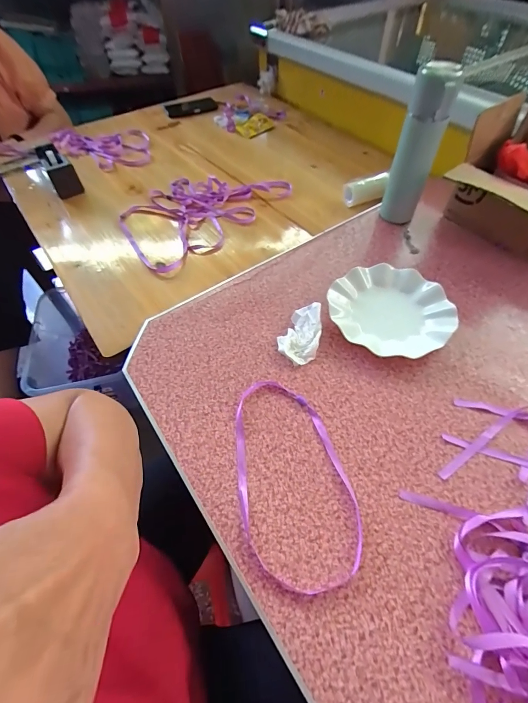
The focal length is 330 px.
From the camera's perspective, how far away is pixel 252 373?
1.579 ft

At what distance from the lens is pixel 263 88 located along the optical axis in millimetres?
1069

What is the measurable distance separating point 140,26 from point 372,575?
8.298 feet

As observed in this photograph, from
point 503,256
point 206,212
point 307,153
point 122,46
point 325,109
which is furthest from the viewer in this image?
point 122,46

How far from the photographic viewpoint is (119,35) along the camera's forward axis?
5.641 feet

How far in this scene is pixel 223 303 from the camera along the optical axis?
0.560 metres

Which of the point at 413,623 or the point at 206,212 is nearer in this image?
the point at 413,623

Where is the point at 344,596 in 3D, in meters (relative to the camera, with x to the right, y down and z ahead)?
(0.079, 0.243, 0.331)

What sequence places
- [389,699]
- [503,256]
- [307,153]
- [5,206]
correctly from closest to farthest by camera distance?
1. [389,699]
2. [503,256]
3. [307,153]
4. [5,206]

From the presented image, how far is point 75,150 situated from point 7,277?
567 millimetres

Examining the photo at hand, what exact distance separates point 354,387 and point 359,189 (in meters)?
0.483

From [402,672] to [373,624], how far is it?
3.8 cm

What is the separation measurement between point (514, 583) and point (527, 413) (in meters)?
0.202

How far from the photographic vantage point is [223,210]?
749 millimetres

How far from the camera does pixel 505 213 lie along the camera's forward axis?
0.564 meters

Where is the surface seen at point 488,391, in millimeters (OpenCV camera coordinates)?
(305, 54, 456)

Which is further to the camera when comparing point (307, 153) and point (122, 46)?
point (122, 46)

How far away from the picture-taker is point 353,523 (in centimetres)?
36.8

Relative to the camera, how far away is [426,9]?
1.378 metres

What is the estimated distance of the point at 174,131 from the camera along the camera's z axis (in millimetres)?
1002

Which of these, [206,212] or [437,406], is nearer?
[437,406]

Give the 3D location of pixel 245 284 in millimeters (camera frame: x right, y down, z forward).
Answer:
(-33, -116, 583)

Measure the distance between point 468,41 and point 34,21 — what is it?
2.072 meters
